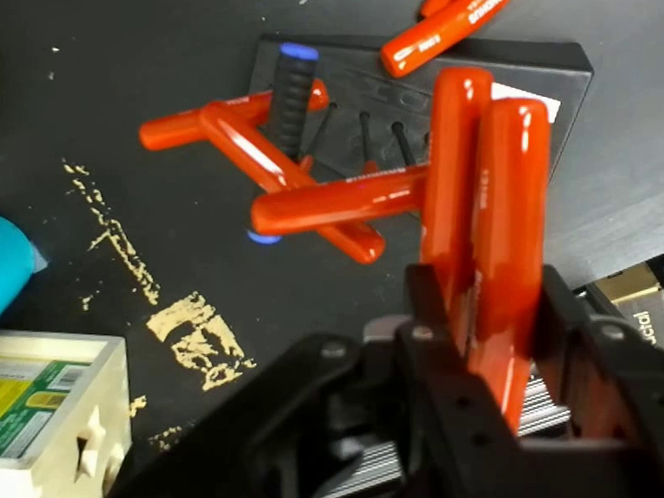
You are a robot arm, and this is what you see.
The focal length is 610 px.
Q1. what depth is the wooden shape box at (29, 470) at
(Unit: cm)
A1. 33.1 centimetres

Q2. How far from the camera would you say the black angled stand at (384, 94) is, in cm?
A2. 38.4 centimetres

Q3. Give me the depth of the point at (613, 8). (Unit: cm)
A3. 37.8 centimetres

